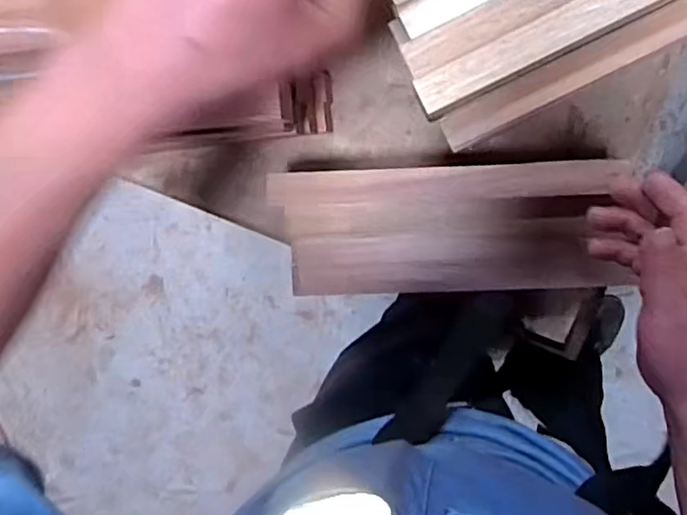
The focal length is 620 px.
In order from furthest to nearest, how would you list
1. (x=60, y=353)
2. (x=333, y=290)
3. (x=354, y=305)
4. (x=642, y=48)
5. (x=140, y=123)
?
(x=60, y=353), (x=354, y=305), (x=333, y=290), (x=642, y=48), (x=140, y=123)

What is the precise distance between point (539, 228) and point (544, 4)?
0.19 m

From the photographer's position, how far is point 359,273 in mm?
607

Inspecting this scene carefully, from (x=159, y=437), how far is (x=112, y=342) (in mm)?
239

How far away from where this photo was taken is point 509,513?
1.102ft

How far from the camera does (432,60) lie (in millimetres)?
470

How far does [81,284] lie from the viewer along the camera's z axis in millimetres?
1535

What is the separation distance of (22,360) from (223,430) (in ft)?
1.63

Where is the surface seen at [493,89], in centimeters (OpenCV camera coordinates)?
(12.6, -14.1, 49.2)

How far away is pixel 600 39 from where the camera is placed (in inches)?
18.19

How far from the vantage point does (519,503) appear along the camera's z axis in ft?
1.15

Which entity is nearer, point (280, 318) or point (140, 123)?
point (140, 123)

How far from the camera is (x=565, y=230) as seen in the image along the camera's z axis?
1.707 feet

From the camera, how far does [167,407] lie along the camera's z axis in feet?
5.03

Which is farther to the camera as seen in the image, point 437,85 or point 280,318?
point 280,318

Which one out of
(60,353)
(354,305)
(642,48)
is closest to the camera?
(642,48)

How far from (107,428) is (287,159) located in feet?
3.66

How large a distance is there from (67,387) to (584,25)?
4.813 ft

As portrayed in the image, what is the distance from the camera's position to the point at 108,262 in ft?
4.96

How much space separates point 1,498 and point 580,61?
45.7 cm

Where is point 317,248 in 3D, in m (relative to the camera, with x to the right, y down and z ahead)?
(-0.022, -0.011, 0.611)

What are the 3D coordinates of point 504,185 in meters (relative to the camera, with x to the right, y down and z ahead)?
(0.141, -0.063, 0.519)

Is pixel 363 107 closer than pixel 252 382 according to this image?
Yes
